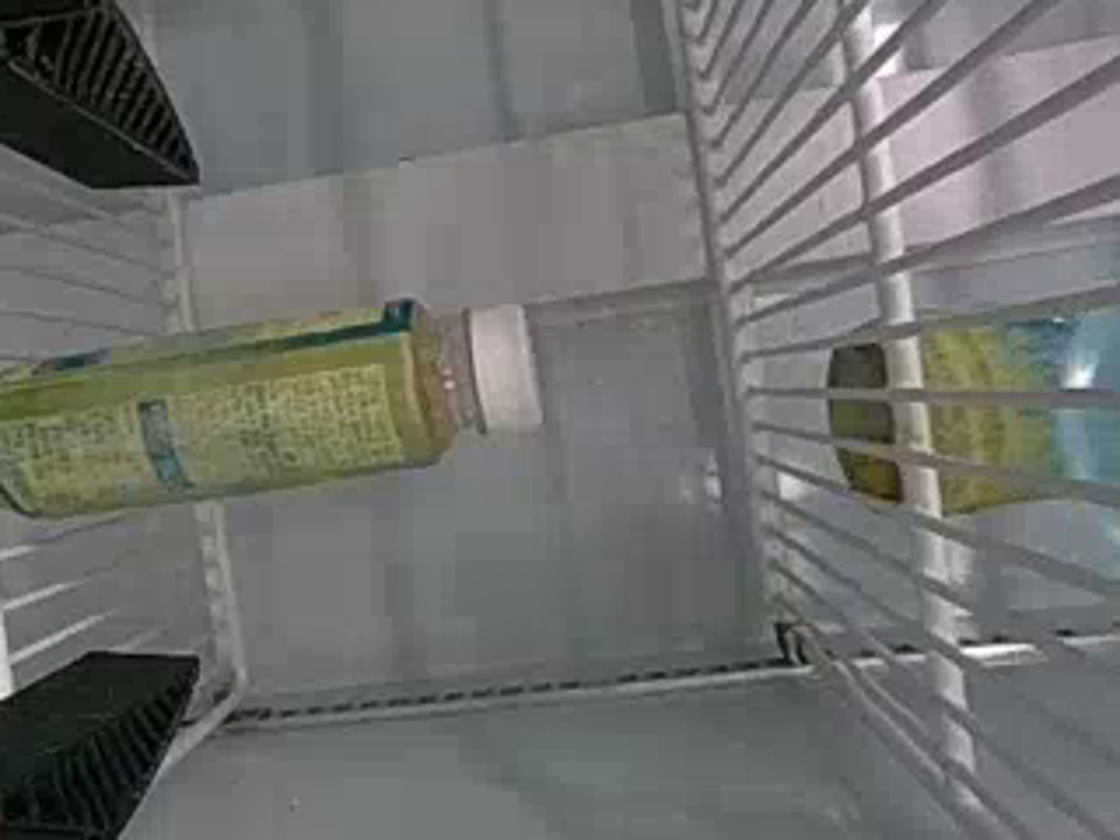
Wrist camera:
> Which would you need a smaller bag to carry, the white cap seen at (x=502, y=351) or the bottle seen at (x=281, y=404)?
The white cap
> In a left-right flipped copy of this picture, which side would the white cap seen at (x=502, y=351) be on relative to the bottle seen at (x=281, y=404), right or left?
Left
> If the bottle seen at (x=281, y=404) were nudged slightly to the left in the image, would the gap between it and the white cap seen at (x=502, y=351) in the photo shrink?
No
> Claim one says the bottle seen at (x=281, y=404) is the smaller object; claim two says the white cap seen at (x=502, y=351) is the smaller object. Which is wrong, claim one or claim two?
Claim one
